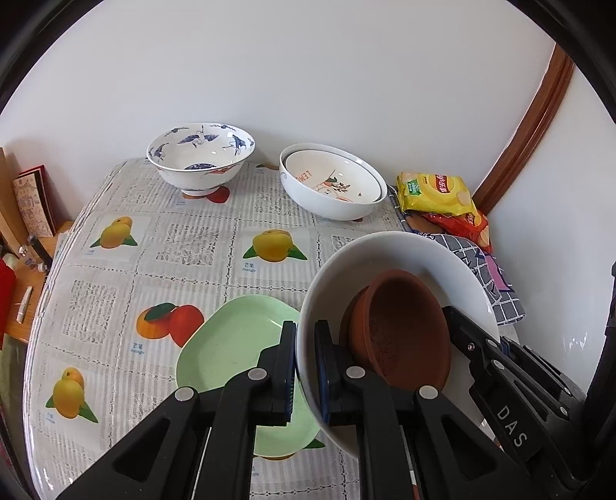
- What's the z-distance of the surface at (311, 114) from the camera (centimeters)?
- 40 centimeters
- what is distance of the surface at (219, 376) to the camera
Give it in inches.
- 8 inches
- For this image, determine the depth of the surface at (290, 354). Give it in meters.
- 0.09 meters
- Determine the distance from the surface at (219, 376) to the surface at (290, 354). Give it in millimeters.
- 155 millimeters
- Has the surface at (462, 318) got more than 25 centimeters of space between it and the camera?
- no
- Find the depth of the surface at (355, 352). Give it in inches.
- 4 inches
